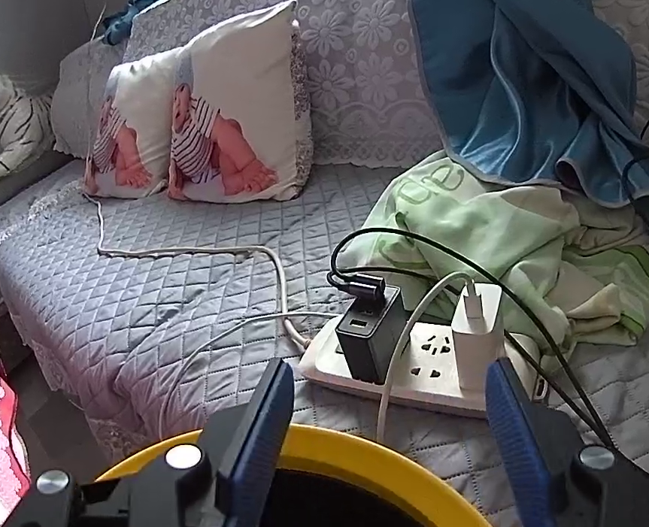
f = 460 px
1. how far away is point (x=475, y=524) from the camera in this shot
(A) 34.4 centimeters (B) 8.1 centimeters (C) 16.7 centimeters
C
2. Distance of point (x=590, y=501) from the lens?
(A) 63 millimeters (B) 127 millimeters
A
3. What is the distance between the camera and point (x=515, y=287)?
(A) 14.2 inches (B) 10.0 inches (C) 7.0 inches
A
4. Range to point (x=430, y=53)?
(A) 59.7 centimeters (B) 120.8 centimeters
A
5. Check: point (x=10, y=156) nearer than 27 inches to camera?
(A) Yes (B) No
B
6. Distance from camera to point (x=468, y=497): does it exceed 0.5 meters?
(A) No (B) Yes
A
